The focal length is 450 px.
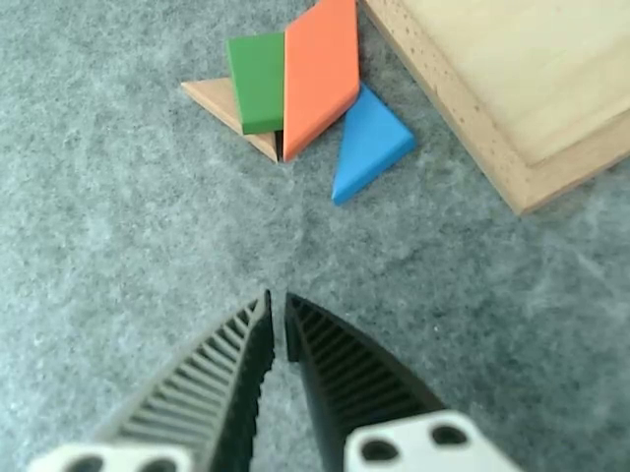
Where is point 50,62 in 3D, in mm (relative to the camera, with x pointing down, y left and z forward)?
(-73, 110, 194)

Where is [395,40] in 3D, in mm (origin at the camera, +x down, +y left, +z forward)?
(-64, -30, 150)

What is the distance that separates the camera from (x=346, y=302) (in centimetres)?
13.9

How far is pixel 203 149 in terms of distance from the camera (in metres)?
0.156

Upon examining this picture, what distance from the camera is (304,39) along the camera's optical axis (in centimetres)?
15.0

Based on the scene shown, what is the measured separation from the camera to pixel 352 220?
0.466 feet

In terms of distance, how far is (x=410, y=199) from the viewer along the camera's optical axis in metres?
0.141

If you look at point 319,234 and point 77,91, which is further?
point 77,91

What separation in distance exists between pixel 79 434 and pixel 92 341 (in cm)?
3.0

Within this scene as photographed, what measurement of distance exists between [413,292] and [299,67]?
8.1cm

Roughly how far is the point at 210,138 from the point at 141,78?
4.8cm

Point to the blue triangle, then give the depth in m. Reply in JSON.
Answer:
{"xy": [366, 147], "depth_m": 0.141}

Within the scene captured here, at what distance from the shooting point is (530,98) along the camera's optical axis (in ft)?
0.452

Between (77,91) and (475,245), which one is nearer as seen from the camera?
(475,245)

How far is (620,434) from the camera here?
0.121 meters

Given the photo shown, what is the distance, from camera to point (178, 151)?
6.27 inches

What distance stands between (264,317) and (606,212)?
0.104 m
